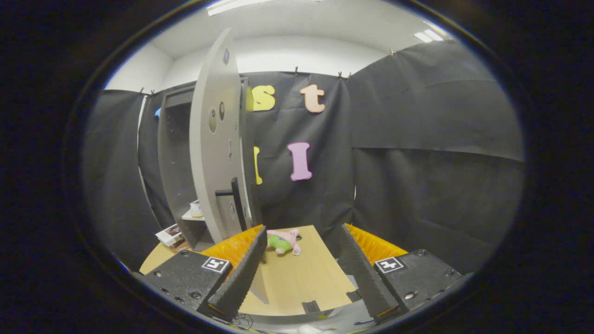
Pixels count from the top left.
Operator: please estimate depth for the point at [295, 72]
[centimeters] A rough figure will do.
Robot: 98
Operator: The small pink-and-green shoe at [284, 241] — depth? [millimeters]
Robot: 748
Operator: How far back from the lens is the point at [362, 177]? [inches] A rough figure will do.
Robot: 41
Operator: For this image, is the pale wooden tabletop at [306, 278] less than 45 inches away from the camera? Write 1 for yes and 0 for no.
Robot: 1
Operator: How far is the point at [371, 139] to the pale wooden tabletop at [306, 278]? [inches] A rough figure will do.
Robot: 39
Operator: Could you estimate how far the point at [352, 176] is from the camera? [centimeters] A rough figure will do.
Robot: 114
